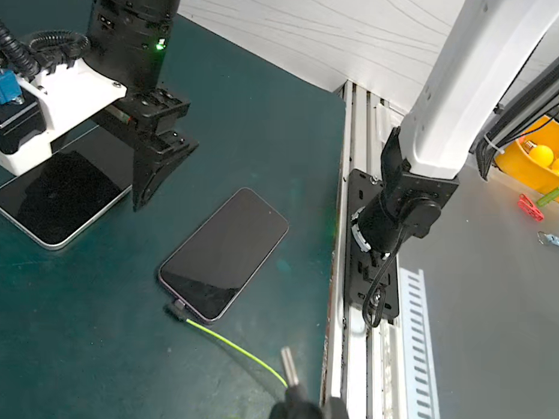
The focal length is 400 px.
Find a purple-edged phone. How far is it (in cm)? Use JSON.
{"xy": [206, 272], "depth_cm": 39.0}
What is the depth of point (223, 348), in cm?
36.2
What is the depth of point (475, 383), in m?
0.471
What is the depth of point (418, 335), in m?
0.471
